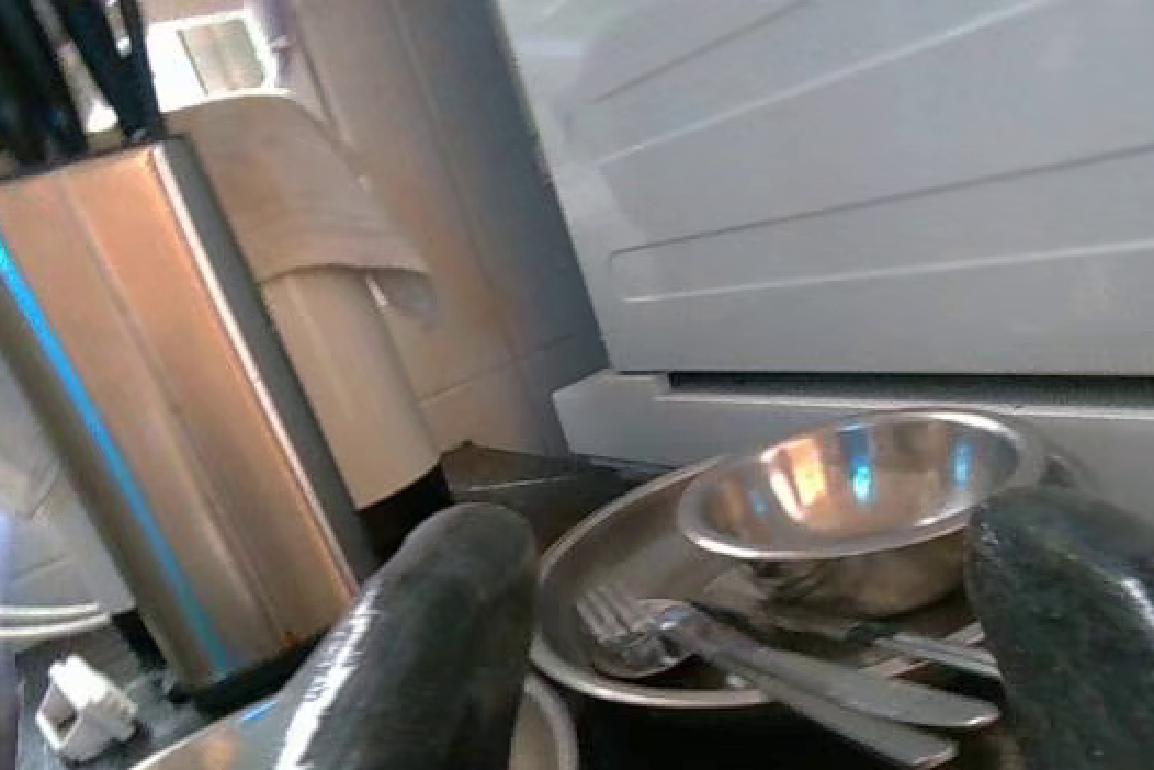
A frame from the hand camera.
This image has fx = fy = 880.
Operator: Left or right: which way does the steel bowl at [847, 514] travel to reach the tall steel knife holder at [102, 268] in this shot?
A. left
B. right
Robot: A.
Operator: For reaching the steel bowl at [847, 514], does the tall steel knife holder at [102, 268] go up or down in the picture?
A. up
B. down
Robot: B.
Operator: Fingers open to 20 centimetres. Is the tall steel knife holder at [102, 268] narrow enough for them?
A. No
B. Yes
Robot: B.
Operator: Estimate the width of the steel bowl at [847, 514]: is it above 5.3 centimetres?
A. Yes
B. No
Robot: A.
